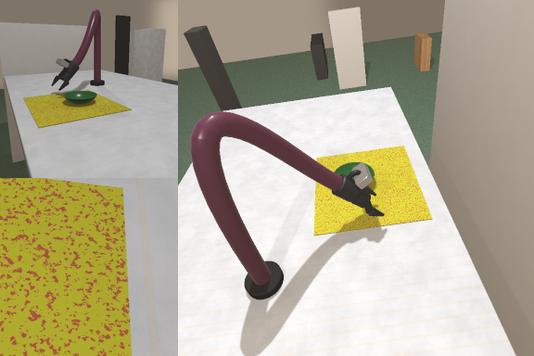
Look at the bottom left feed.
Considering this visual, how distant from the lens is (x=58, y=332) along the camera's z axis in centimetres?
15.9

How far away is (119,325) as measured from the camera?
168mm

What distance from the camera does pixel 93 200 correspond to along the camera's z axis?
0.695 feet

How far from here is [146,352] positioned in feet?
0.544
